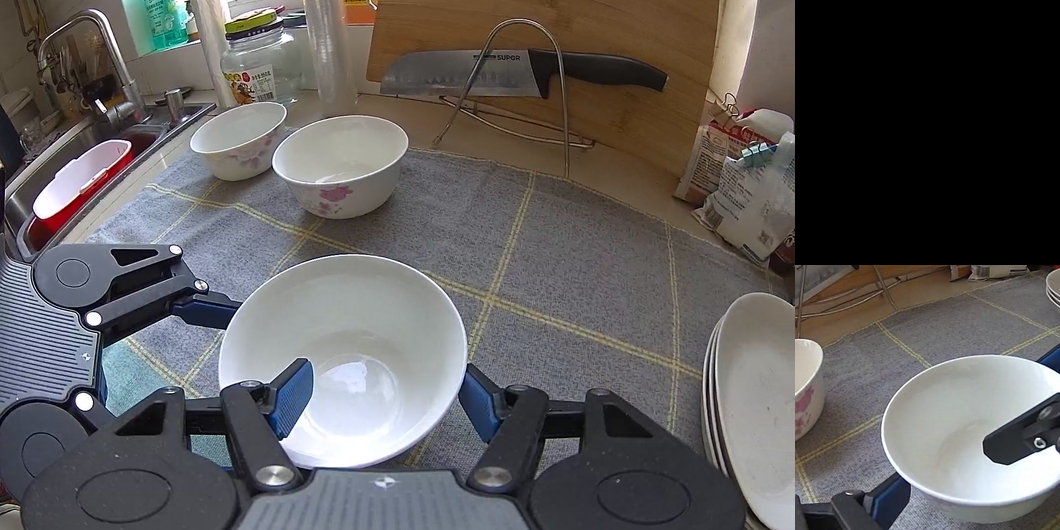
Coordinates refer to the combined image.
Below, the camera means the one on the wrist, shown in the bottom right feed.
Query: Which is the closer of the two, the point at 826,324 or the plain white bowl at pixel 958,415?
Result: the plain white bowl at pixel 958,415
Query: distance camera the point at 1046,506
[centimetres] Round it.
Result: I'd estimate 18 cm.
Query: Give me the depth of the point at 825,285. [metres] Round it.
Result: I'd estimate 0.35 m.
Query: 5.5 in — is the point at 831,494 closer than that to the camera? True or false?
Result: False.
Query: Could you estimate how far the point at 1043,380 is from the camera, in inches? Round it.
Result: About 7 in from the camera.
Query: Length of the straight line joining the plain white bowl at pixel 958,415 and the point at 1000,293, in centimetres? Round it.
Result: Close to 31 cm.
